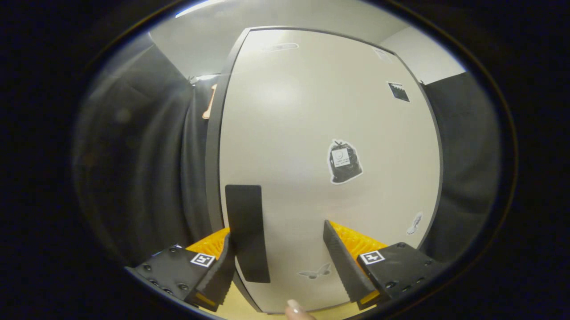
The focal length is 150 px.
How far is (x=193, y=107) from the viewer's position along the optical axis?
66.6 centimetres

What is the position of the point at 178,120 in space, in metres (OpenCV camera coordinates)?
(-0.614, -0.293, 0.604)

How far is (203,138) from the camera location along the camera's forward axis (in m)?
0.638

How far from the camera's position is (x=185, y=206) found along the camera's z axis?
579 millimetres

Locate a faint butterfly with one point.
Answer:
(314, 275)

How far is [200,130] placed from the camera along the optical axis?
0.643 metres

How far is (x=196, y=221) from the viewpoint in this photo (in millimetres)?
574

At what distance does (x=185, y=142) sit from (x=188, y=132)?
0.204 ft

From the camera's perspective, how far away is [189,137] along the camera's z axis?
631 mm

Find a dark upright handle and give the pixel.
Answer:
(247, 233)

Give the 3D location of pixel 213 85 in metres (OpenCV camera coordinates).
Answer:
(-0.482, -0.591, 0.705)

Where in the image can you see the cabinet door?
(321, 133)

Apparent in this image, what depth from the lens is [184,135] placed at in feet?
2.062

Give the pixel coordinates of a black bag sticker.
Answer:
(344,161)

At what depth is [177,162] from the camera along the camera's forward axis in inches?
23.40
